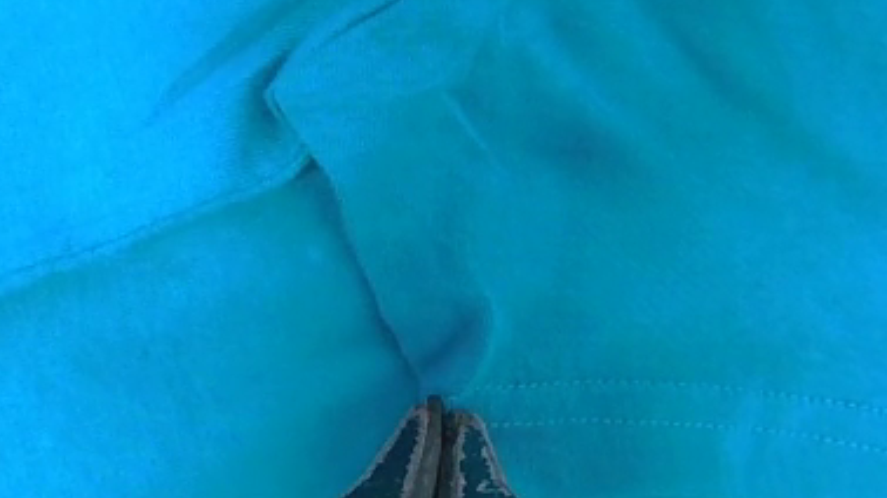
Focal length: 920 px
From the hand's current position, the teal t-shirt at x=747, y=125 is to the right.
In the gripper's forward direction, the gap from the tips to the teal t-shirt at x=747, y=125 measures 4.5 cm.
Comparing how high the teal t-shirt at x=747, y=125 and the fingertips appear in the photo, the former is higher.
